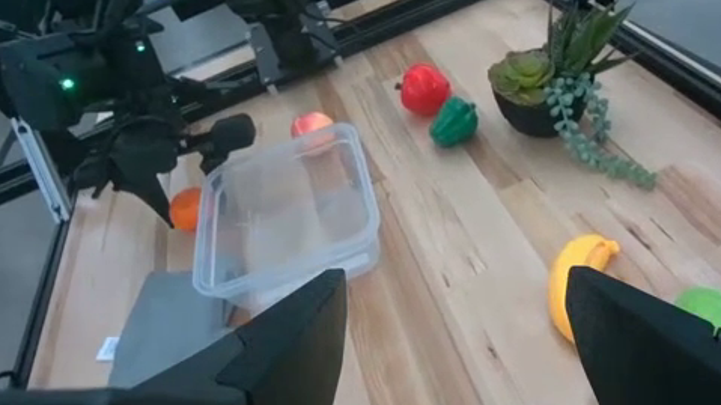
How far would the fingers have to move in a straight line to touch the banana?
A. 0.299 m B. 0.143 m C. 0.068 m
=> A
How far would the fingers have to move in a straight line to touch the grey cloth @ 176,321?
A. 0.419 m B. 0.213 m C. 0.824 m
=> A
